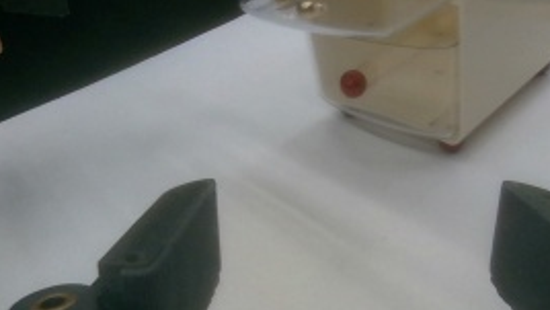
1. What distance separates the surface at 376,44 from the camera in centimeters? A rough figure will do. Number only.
27
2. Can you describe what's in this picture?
Two dark gripper fingers reach over a white surface towards a cream box-like object with clear panels on its front, with a dark area in the far corner.
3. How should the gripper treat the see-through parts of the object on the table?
Touch them gently and avoid squeezing hard, since they look thin and could crack or bend.
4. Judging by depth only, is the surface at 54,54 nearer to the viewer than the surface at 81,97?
no
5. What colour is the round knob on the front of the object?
The knob is red.
